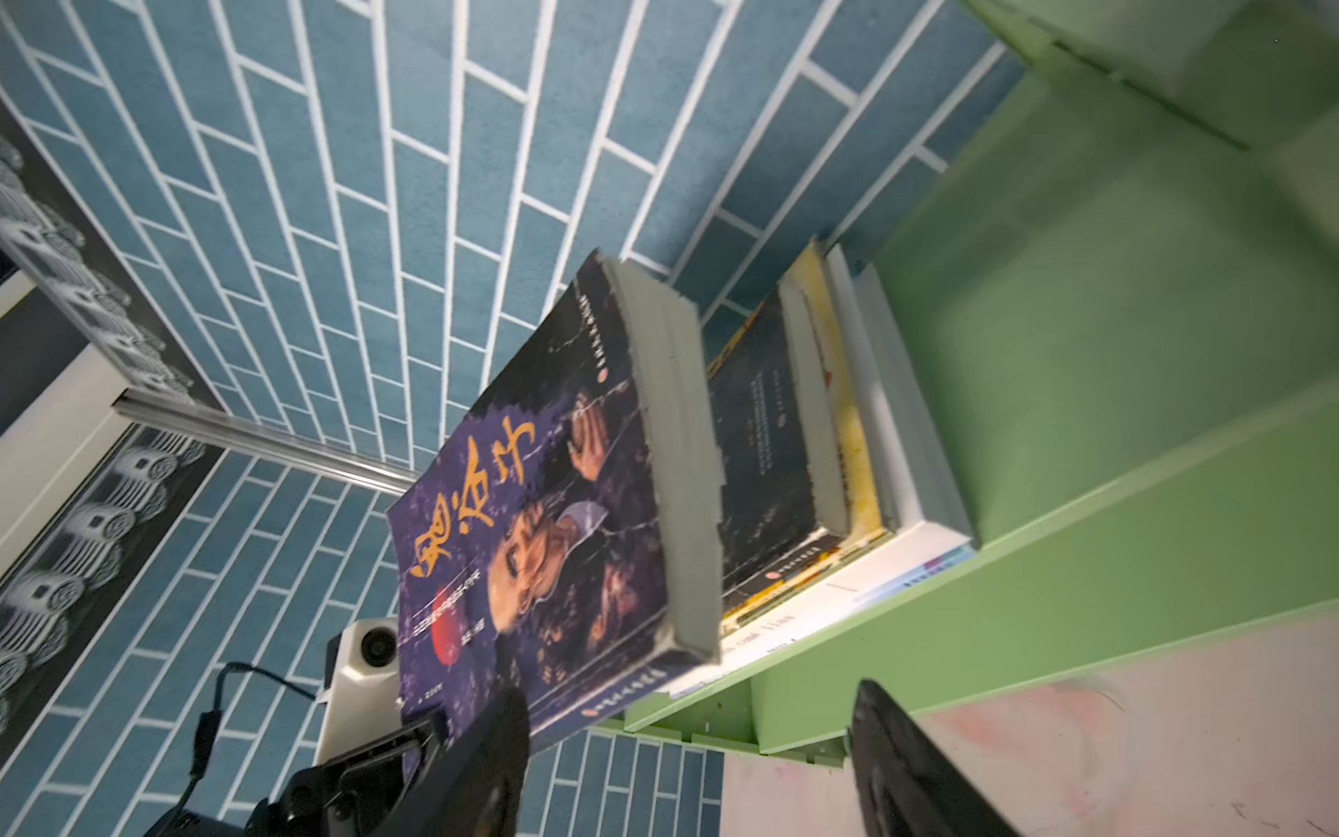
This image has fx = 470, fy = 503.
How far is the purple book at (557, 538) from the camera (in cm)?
17.0
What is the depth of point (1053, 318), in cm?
18.2
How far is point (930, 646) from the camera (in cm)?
35.1
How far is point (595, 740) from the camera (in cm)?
72.5
